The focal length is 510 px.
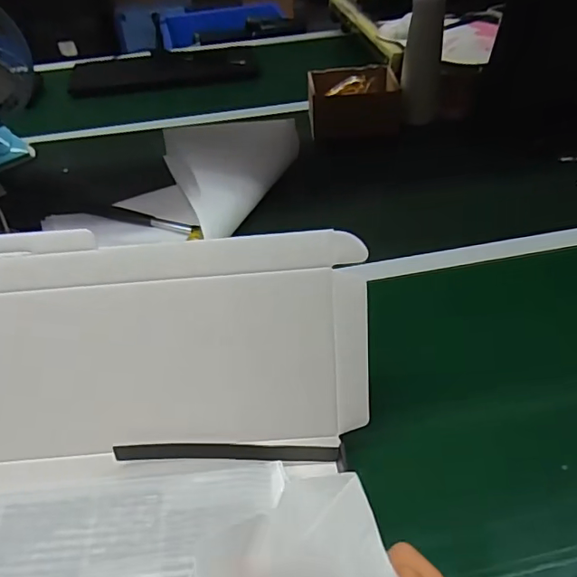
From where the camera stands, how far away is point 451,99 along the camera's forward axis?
984 mm

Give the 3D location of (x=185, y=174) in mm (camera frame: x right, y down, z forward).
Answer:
(-142, -158, 712)

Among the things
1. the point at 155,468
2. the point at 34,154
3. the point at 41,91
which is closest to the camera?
the point at 155,468

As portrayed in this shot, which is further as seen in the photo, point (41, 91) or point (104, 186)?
point (41, 91)

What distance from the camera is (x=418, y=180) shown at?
0.90 m

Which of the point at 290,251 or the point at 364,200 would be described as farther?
the point at 364,200

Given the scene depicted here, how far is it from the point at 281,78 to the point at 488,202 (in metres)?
0.62

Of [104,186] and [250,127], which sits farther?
[104,186]

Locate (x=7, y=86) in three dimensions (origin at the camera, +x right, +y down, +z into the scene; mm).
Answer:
(-447, -322, 819)

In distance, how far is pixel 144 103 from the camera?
3.892ft

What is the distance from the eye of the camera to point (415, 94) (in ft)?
2.89

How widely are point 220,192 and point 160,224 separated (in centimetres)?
11.4

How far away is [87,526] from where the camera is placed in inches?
16.59

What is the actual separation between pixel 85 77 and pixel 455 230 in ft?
2.87

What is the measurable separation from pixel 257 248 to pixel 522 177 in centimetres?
59.0

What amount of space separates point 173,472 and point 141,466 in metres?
0.03

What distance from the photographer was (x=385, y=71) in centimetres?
96.7

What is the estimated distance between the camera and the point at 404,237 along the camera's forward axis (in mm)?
915

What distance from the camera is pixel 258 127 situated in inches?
32.07

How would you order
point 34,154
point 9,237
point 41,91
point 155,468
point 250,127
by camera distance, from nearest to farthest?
point 9,237
point 155,468
point 250,127
point 34,154
point 41,91

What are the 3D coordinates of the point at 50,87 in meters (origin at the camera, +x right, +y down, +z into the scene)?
(-0.532, -0.449, 1.147)

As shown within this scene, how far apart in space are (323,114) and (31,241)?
662 millimetres

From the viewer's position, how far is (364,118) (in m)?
0.92
